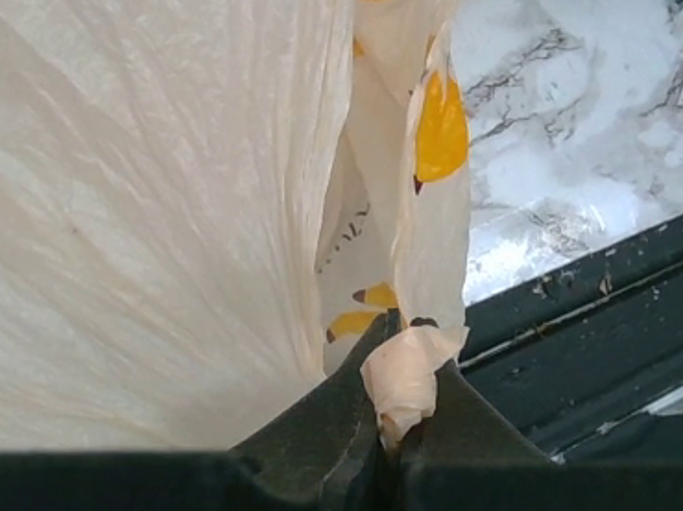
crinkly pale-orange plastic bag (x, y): column 83, row 106
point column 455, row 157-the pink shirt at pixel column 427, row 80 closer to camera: pink shirt not found
